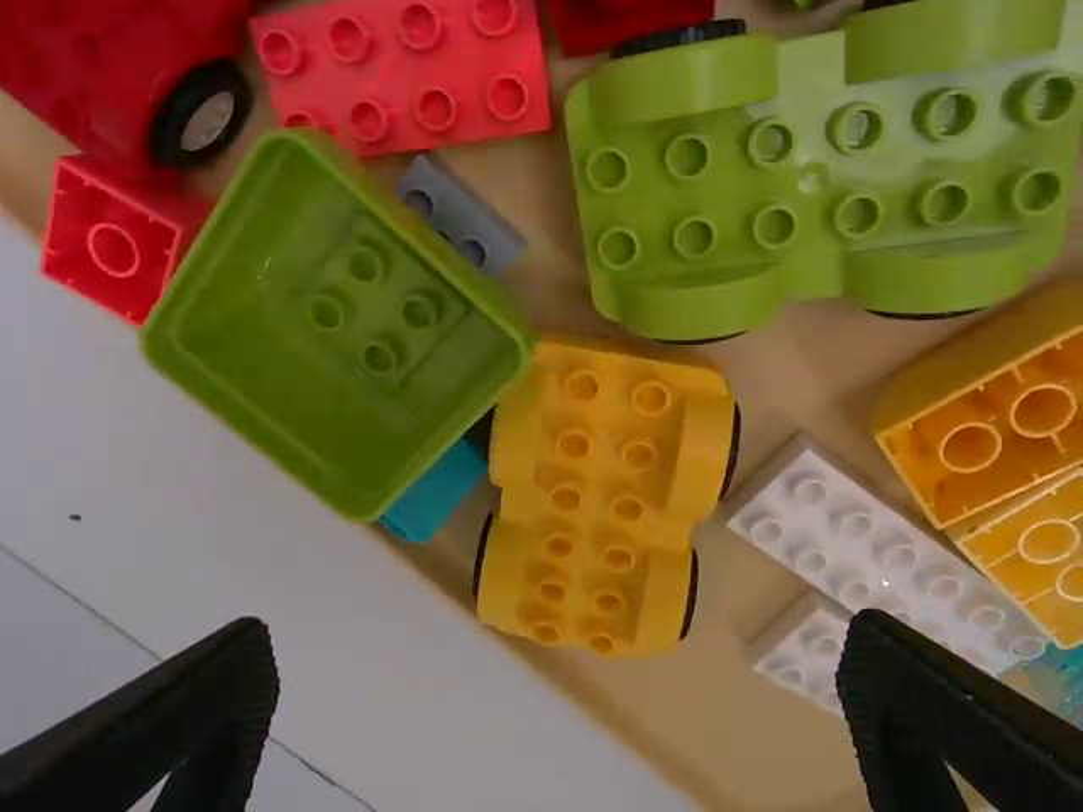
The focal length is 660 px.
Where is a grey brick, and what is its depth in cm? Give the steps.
Position in the image: (461, 212)
Opposite edges: (408, 167), (511, 263)
Span in the image = √((511 - 408)² + (263 - 167)²) = 141 px
True span ≈ 3.3 cm
Distance = focal length × true span / span in the image = 660 × 3.3 / 141 = 15.4 cm
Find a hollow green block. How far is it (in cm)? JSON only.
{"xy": [324, 322], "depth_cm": 15.5}
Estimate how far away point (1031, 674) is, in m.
0.201
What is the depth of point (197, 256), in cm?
13.5
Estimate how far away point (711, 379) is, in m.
0.158
